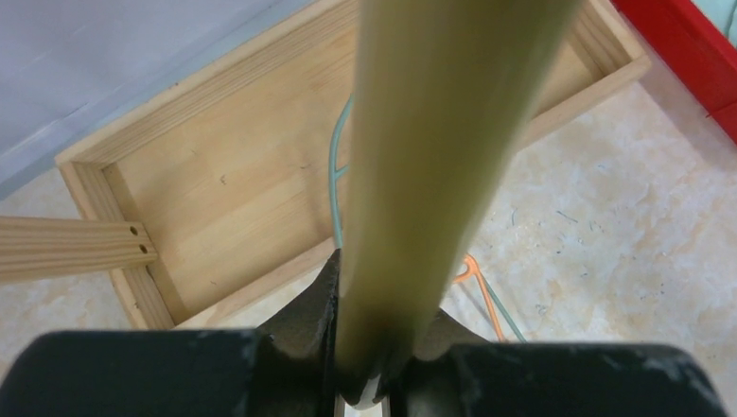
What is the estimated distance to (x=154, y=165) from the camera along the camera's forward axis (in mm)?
462

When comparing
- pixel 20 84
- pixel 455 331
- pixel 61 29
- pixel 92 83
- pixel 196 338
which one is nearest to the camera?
pixel 196 338

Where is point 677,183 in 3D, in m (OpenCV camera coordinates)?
(0.324, -0.026, 0.427)

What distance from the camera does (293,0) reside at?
1.642 ft

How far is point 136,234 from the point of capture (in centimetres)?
43.4

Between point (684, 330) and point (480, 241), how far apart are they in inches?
8.67

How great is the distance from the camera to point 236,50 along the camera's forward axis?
42.5 centimetres

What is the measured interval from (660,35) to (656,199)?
0.169 meters

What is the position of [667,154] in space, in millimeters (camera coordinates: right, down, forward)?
(317, -57, 431)

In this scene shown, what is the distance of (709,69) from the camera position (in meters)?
0.391

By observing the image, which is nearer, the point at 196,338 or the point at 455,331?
the point at 196,338

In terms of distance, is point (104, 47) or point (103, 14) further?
point (104, 47)

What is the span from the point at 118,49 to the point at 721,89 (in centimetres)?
62.2

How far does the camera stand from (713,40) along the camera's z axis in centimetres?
36.3

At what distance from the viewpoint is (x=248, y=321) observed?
44.0 centimetres

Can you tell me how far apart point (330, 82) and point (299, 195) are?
0.132m

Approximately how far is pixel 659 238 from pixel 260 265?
420mm

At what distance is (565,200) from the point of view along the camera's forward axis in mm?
433

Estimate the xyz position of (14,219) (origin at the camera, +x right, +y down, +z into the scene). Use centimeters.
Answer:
(-25.5, 0.8, 28.8)

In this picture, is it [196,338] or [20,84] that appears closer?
[196,338]

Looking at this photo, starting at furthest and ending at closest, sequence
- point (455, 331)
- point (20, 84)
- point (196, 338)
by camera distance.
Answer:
1. point (20, 84)
2. point (455, 331)
3. point (196, 338)

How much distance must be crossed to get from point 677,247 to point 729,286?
6.1 centimetres

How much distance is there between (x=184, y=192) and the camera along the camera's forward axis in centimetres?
45.6
